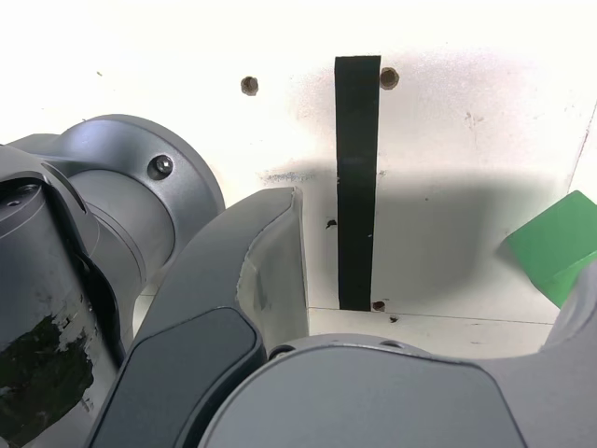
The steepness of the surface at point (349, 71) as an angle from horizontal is 0 deg.
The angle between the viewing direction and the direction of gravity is 32 deg.
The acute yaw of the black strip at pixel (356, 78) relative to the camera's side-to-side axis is 86 deg.
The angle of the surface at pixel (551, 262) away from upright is 0 deg.
